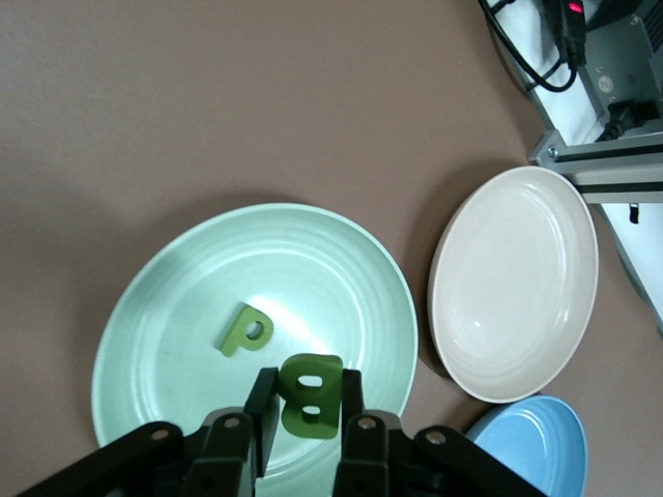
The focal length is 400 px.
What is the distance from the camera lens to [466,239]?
0.322 metres

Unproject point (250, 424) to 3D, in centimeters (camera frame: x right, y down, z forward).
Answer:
(-2.5, 5.1, 11.8)

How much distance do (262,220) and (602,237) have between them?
37.4cm

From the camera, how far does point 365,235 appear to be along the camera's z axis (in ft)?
0.832

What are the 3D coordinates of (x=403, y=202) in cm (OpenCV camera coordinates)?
(5.1, -3.7, 29.7)

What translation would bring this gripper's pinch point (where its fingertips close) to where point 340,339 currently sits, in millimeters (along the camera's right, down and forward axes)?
(14, -3, 114)

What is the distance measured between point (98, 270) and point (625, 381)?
55.0 centimetres

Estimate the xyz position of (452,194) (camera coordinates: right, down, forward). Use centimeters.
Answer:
(9.3, -4.7, 31.8)

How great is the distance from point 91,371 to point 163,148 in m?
0.127

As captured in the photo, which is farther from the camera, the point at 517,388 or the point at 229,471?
the point at 517,388

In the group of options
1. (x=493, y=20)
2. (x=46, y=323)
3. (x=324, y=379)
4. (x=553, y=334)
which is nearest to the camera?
(x=324, y=379)

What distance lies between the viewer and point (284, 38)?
0.244 metres

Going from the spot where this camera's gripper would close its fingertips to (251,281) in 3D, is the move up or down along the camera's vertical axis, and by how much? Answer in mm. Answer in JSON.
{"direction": "up", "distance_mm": 45}

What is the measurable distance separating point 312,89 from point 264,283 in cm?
12.7

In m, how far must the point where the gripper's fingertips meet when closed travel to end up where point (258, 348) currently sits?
0.087

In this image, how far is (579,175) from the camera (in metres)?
0.338

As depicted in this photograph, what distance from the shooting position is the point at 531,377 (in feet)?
1.180

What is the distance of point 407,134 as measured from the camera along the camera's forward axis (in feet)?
0.961

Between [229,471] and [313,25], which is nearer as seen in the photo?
[229,471]

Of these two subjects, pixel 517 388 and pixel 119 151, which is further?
pixel 517 388

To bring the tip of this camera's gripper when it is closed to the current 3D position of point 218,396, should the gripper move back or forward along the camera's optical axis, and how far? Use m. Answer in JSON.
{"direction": "forward", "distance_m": 0.078}

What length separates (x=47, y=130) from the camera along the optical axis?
19.5 cm

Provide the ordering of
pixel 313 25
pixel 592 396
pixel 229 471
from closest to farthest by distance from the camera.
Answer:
pixel 229 471 < pixel 313 25 < pixel 592 396

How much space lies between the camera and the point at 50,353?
205 millimetres

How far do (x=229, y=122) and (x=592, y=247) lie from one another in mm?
336

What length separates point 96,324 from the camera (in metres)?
0.213

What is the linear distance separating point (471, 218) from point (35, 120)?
0.286 m
